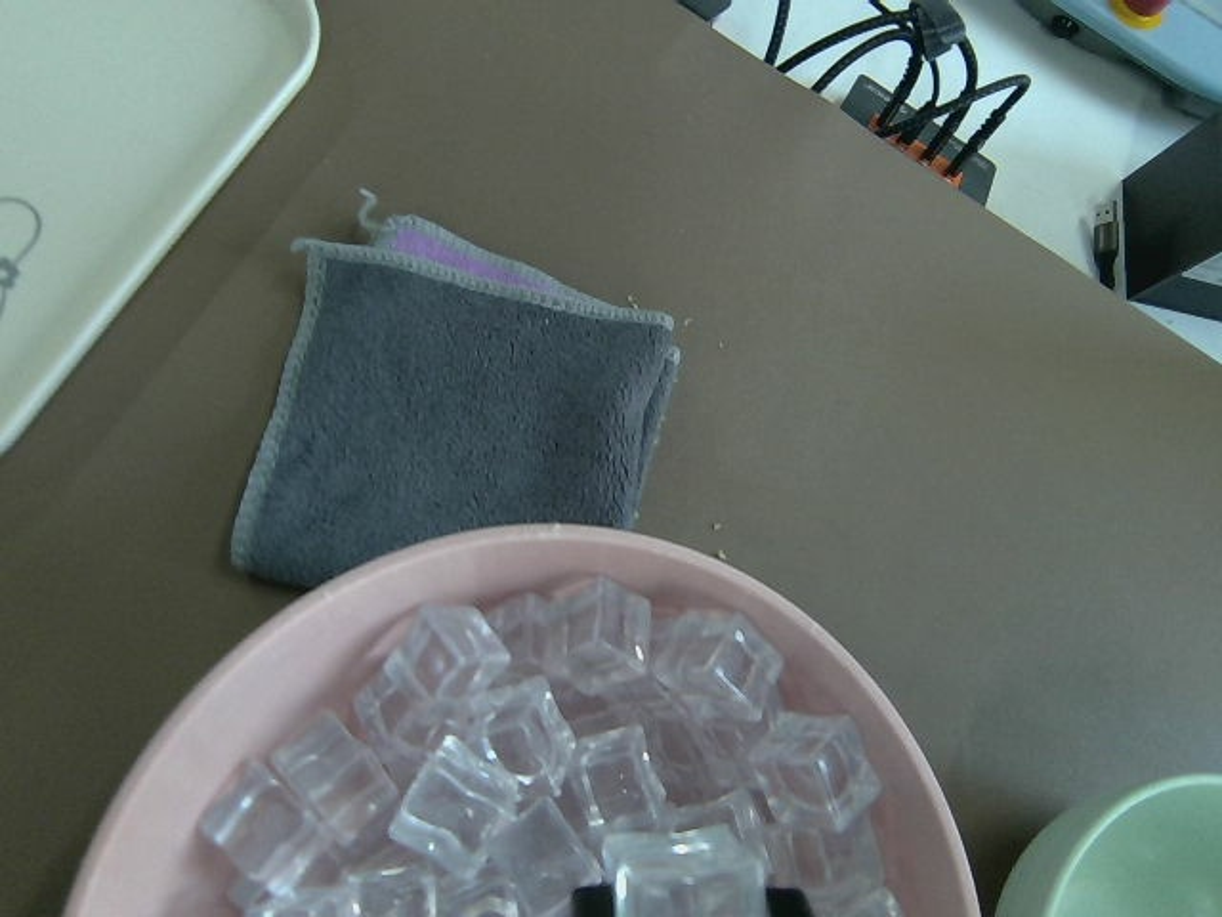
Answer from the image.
The span of the ice at column 461, row 797 from edge to edge is 2.5 centimetres.
Out of the grey cloth at column 451, row 400 and the ice at column 461, row 797, closest to the camera is the ice.
